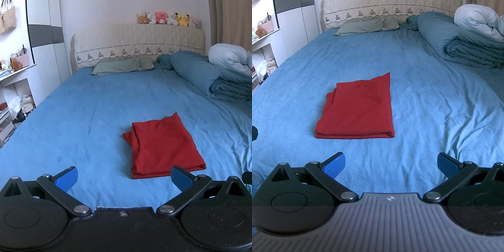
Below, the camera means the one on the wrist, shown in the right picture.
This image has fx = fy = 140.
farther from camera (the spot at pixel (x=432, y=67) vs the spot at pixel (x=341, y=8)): The spot at pixel (x=341, y=8).
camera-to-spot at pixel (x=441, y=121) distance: 0.425m.
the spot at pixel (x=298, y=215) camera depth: 0.044m.
